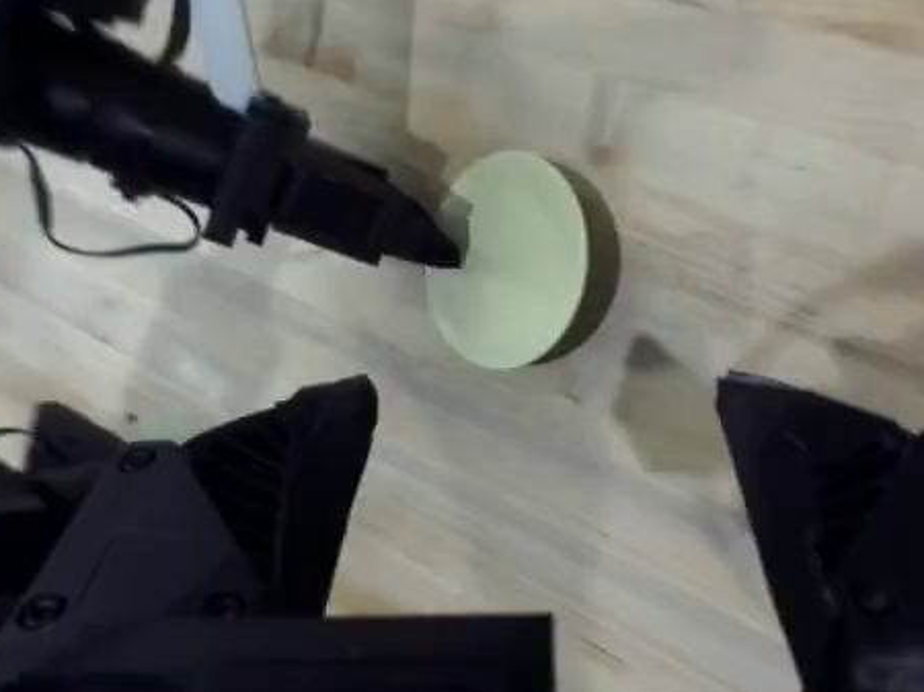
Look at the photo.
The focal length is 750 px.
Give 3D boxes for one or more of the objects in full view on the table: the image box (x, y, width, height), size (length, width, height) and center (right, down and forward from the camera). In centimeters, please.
pale green round disc: [427, 152, 164, 218], [11.2, 9.1, 2.7], [2.7, -4.5, 40.2] cm

